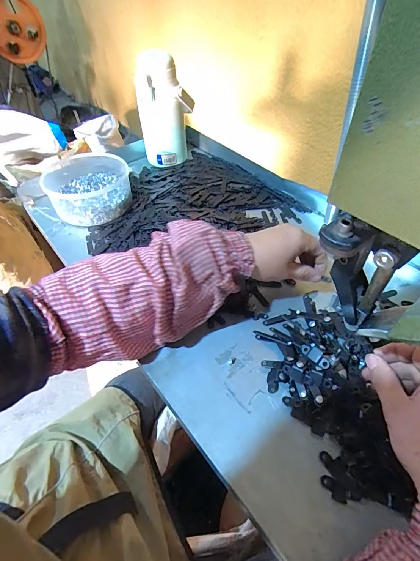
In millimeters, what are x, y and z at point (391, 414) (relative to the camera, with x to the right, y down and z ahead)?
(146, 108, 245)

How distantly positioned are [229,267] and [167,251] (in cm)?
7.0

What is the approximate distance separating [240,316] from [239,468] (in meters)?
0.177

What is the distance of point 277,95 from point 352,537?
4.772 ft

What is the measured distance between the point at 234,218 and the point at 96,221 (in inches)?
9.58

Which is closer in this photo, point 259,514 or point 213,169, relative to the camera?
point 259,514

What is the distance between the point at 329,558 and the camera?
0.807 feet

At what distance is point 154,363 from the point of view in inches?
14.30

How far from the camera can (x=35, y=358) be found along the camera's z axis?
0.903 feet

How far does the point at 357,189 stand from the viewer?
16.1 cm

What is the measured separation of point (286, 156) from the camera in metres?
1.402

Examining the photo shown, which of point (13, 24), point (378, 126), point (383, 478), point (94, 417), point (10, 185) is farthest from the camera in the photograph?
point (13, 24)

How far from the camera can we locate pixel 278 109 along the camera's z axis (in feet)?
4.319

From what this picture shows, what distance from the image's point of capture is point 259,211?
56.0 centimetres

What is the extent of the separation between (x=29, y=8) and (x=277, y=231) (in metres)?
1.944

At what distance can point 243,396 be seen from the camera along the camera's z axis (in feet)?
1.098

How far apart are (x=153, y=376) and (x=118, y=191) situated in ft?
1.167

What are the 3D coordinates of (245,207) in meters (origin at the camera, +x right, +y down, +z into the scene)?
(0.065, -0.136, 0.564)

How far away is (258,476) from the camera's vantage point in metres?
0.284

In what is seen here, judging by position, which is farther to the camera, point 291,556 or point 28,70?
point 28,70

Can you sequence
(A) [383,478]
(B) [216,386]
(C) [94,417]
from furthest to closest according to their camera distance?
(C) [94,417], (B) [216,386], (A) [383,478]

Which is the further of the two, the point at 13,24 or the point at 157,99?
the point at 13,24

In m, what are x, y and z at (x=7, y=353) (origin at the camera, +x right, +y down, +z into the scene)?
(-0.164, 0.059, 0.246)
